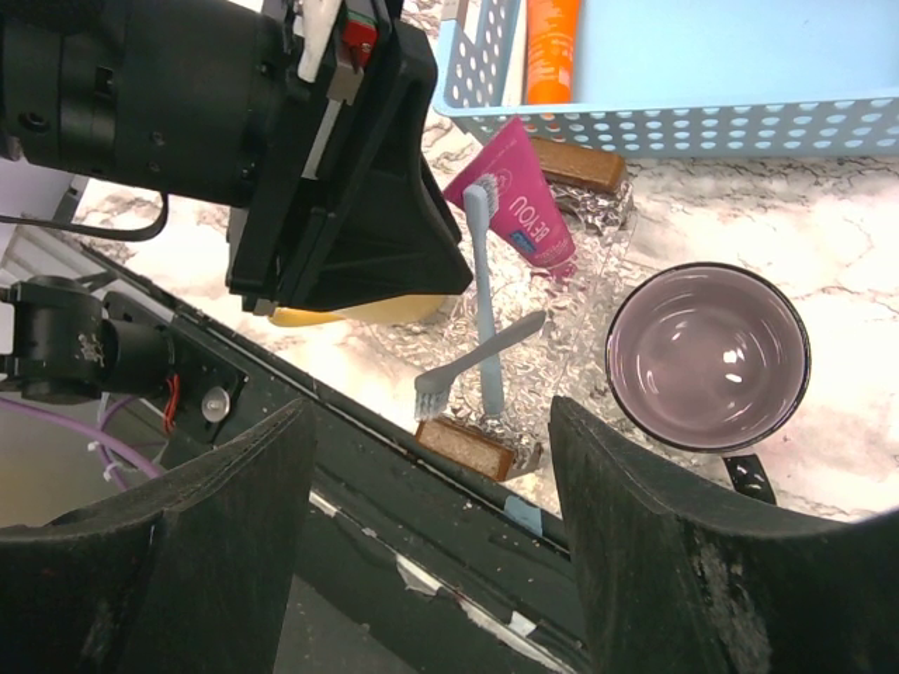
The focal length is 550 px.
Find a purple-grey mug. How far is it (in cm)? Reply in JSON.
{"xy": [707, 358], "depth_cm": 33.0}
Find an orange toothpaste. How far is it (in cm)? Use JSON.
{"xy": [551, 49], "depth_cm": 37.4}
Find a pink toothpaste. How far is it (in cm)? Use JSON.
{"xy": [520, 205], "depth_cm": 26.3}
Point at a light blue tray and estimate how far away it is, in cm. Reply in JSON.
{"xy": [701, 125], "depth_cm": 30.3}
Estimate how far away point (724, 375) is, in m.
0.32
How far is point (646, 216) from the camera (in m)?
0.36
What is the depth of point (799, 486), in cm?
31.0
